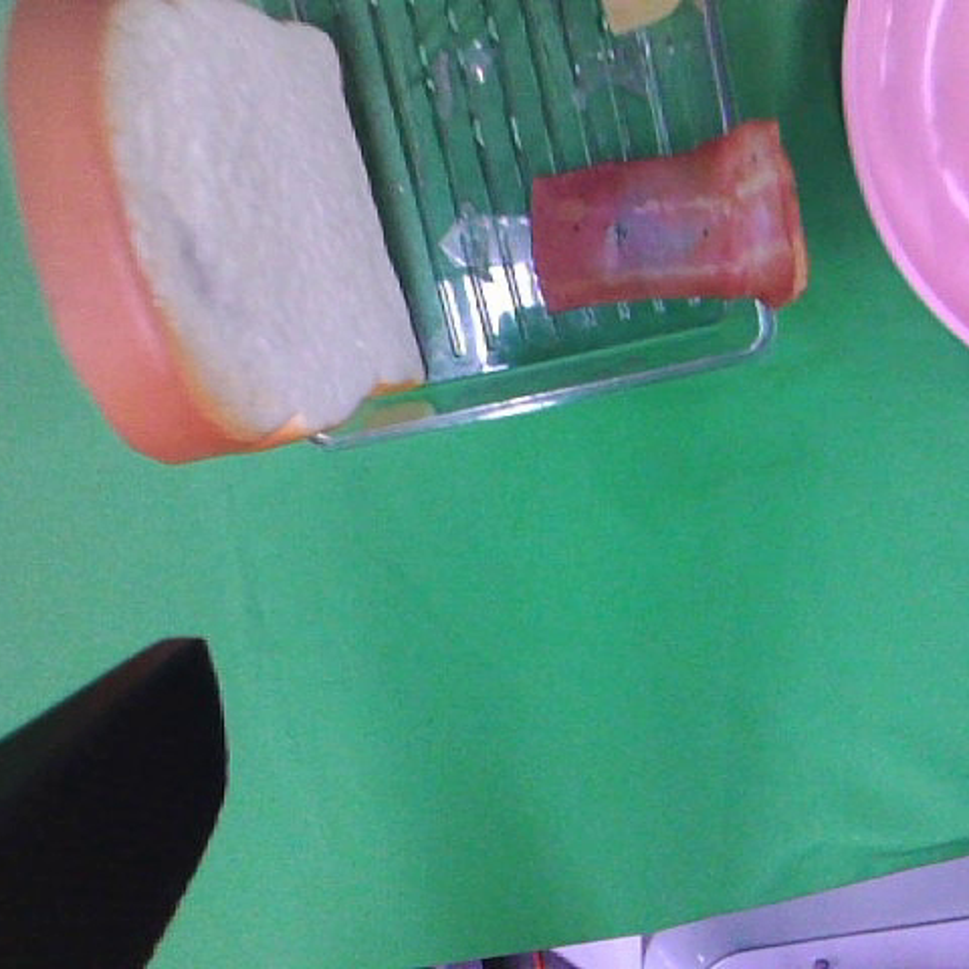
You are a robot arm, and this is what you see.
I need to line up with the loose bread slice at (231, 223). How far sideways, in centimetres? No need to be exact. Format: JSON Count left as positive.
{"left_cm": 8}
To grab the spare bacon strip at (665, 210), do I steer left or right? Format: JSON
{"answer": "right"}
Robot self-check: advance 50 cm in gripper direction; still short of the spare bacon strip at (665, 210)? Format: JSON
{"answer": false}
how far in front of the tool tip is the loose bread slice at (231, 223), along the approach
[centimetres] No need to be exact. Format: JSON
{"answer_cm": 11}
